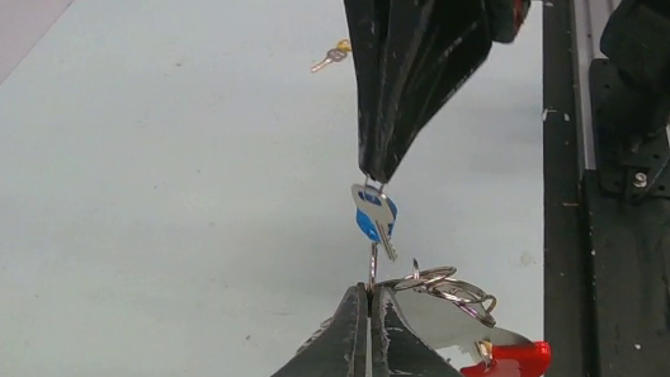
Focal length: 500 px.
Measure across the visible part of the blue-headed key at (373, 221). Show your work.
Physical size ≈ 1.9 cm
Edge pixels: (358, 224), (395, 218)
Size in the image = √((395 - 358)² + (224 - 218)²) = 37 px
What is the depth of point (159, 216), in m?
0.511
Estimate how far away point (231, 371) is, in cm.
41.3
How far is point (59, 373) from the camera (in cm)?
42.4
